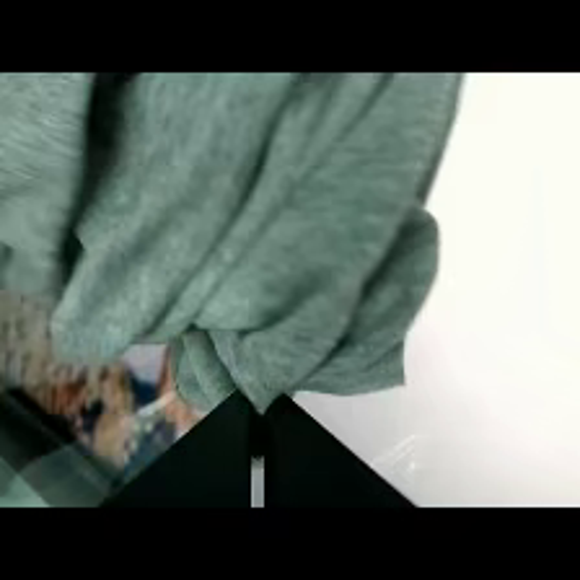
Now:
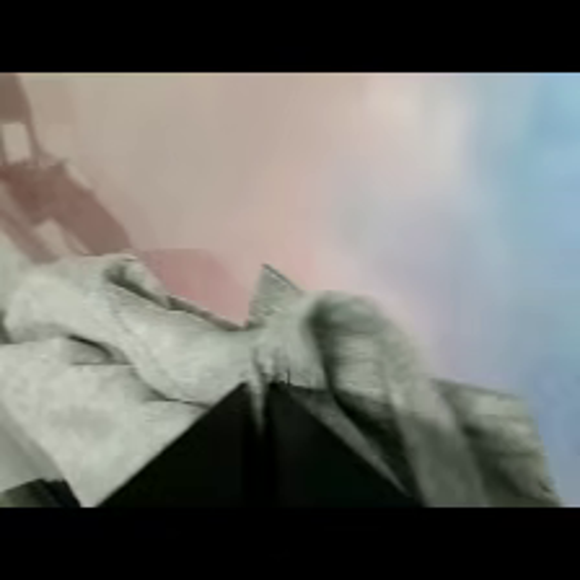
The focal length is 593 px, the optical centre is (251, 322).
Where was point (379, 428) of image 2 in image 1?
on the gripper
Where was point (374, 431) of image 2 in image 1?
on the gripper
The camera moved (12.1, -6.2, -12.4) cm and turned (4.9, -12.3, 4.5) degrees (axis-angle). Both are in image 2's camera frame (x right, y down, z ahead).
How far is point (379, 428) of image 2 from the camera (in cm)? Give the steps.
In image 1: it moves with the camera, so can't triangulate
Depth ~ 11.8 cm
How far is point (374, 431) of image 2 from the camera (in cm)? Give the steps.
In image 1: it moves with the camera, so can't triangulate
Depth ~ 11.8 cm
